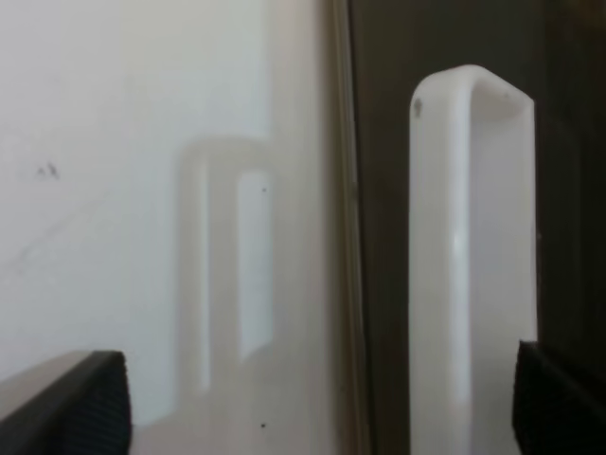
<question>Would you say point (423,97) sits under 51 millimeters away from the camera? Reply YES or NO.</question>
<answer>NO</answer>
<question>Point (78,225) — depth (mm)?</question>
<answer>120 millimeters</answer>
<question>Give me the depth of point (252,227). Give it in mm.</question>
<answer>152 millimeters</answer>
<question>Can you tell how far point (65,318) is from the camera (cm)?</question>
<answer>11.7 centimeters</answer>
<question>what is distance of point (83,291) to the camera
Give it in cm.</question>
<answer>12.0 centimeters</answer>
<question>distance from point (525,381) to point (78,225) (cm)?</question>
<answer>9.5 centimeters</answer>
